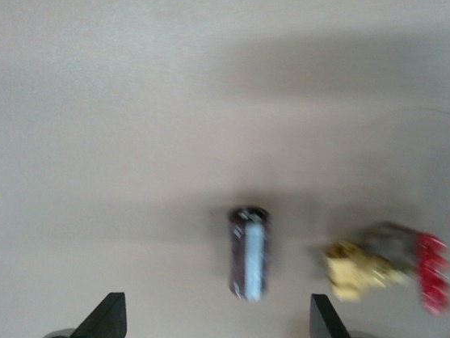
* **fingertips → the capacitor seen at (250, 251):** 5.5 centimeters.
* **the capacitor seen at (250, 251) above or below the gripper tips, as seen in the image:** Above.
